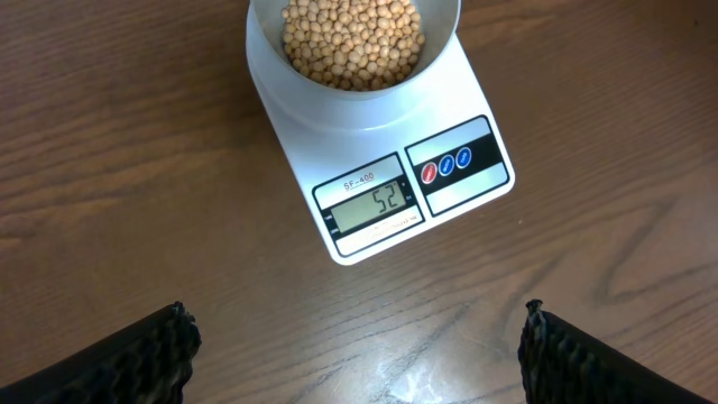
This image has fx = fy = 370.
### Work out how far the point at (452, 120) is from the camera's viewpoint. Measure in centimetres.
The camera is separated from the point at (452, 120) by 26.8 centimeters.

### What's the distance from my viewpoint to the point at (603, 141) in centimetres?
The depth of the point at (603, 141) is 30.1 centimeters.

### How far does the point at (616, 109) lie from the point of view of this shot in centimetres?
The z-distance from the camera to the point at (616, 109) is 30.4 centimeters.

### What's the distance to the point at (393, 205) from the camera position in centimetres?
From the lens, the point at (393, 205) is about 26.4 centimeters away.

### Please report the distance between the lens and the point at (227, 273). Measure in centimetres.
The point at (227, 273) sits 26.8 centimeters from the camera.

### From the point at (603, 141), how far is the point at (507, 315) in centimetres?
Measured in 3D, the distance from the point at (603, 141) to the point at (507, 315) is 16.5 centimeters.

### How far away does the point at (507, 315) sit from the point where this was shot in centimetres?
The point at (507, 315) sits 28.4 centimeters from the camera.

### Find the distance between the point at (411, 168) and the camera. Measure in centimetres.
The point at (411, 168) lies at roughly 26.5 centimeters from the camera.

